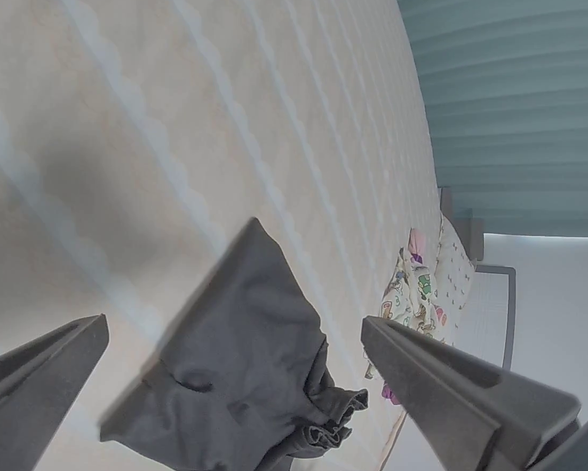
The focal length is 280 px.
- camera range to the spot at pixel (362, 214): 45 cm
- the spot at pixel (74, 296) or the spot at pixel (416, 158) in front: The spot at pixel (74, 296)
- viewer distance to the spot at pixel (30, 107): 9 cm
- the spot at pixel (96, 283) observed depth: 13 cm
